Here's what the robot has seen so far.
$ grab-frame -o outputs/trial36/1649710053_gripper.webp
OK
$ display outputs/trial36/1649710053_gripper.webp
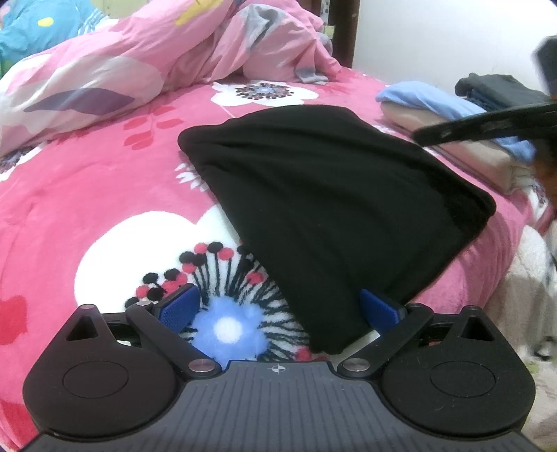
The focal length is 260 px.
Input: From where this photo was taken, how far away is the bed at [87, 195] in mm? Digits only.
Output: 218
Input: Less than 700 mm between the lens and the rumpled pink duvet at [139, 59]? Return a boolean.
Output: true
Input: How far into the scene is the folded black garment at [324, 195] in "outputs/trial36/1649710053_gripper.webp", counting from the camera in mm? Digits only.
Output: 200
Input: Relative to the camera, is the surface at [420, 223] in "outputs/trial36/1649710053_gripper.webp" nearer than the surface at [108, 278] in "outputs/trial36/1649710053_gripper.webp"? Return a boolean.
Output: false
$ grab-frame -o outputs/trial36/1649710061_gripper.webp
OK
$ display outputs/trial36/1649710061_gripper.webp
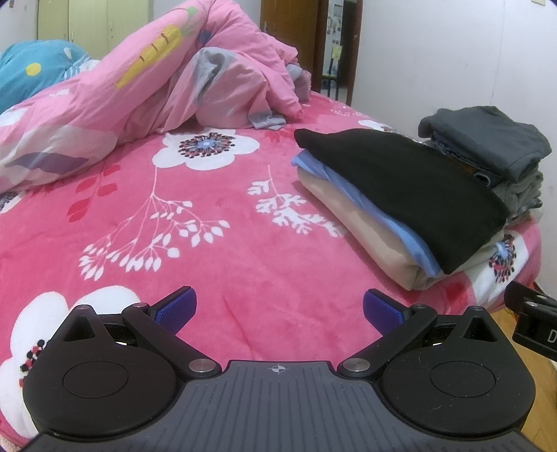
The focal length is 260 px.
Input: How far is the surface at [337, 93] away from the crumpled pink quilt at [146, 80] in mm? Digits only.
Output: 3088
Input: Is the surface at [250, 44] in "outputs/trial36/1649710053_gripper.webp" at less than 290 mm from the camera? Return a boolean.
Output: false
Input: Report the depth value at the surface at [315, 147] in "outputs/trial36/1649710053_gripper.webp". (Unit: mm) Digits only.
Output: 257
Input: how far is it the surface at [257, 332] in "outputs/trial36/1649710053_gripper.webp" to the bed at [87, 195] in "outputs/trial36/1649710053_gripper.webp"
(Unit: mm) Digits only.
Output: 227
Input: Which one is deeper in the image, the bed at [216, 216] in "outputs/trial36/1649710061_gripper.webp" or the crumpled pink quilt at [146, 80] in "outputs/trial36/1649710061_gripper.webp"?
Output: crumpled pink quilt
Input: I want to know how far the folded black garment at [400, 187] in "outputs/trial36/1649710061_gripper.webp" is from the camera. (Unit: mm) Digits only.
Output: 266
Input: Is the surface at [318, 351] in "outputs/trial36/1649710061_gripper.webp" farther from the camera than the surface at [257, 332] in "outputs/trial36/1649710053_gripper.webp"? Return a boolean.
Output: true
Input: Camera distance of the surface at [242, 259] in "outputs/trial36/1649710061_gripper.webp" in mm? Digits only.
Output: 289
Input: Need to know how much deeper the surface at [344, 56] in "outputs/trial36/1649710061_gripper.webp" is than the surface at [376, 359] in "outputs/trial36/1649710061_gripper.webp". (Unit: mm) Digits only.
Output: 2450
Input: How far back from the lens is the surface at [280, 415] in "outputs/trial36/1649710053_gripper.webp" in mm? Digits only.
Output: 45
